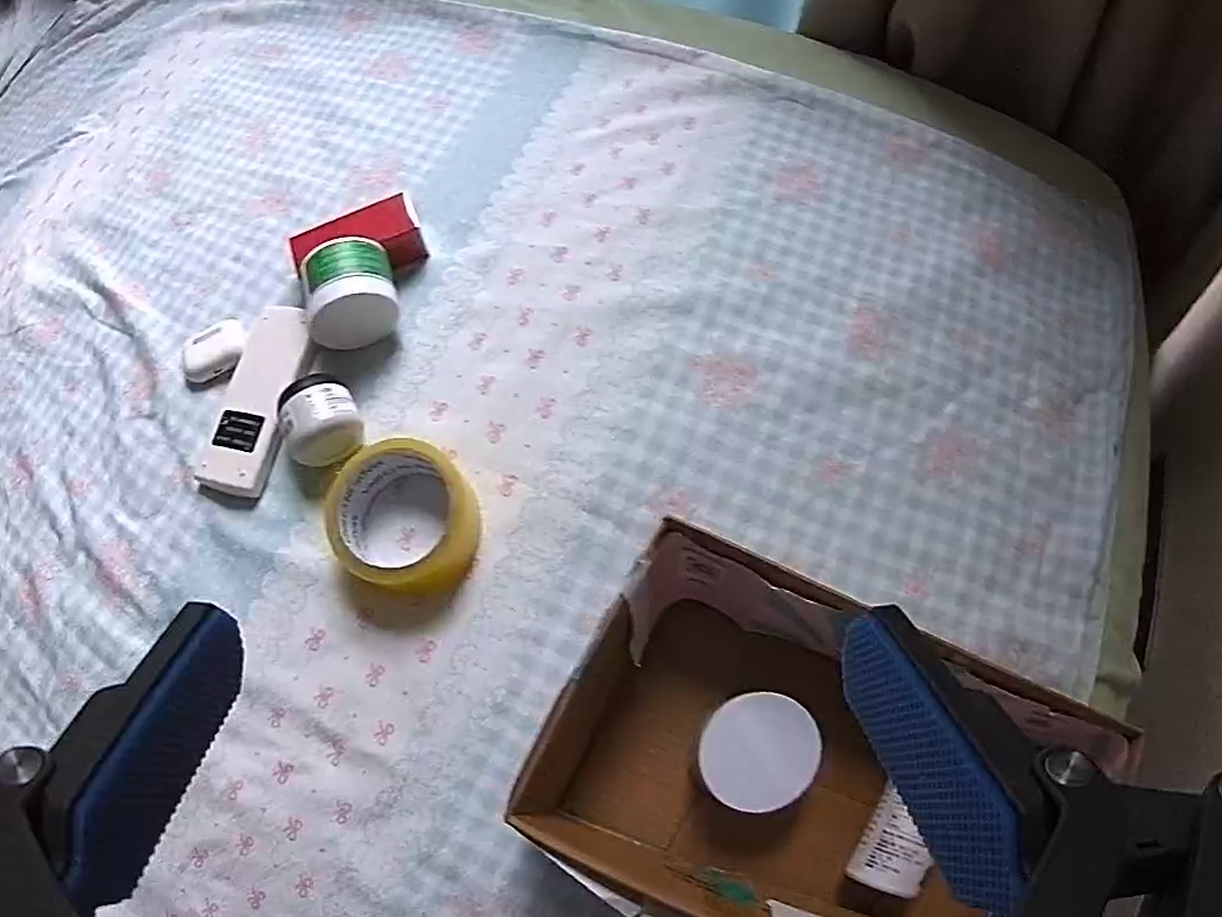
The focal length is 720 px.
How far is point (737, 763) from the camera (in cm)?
34.2
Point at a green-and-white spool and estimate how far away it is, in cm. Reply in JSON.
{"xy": [351, 300], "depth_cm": 49.2}
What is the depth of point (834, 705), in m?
0.382
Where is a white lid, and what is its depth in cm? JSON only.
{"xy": [758, 752], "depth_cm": 34.3}
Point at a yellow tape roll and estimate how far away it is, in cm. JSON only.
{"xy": [403, 520], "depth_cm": 47.8}
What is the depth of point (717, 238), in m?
0.546
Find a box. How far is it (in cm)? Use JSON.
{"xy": [707, 620], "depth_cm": 41.4}
